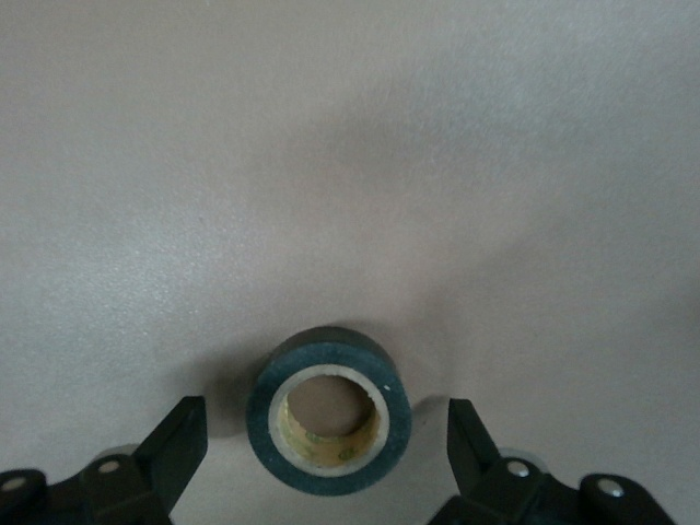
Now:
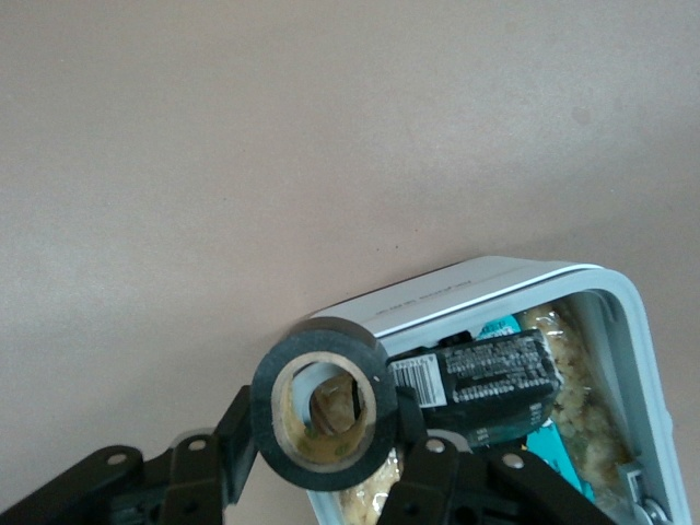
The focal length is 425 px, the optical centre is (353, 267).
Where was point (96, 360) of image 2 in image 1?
[497, 310]
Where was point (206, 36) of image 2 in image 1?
out of view
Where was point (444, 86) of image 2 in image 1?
out of view
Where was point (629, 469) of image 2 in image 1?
out of view
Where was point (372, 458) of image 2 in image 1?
moved
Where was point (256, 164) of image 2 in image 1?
out of view
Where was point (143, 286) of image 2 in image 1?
[580, 159]
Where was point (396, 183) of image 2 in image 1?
out of view
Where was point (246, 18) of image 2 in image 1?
out of view
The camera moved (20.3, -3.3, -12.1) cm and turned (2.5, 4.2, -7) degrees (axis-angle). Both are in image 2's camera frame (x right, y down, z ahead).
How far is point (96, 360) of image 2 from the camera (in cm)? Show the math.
Match in image 1: (497, 310)
Lens distortion: small
Without the rotation = (497, 310) rotated by (-2.5, -4.2, 7) degrees = (457, 343)
Disparity in x = 457 − 96 = 361 px
Pixels from centre = 457 − 353 = 104 px
Depth = (focal length × move right − pixels from centre × move ahead) ÷ disparity = (425 × 20.3 − 104 × (-12.1)) ÷ 361 = (8627.5 − (-1258.4)) ÷ 361 = 9885.9 ÷ 361 = 27.4 cm
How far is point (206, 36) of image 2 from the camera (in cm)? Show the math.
Match in image 1: out of view, so can't triangulate
Depth ≈ 25.7 cm
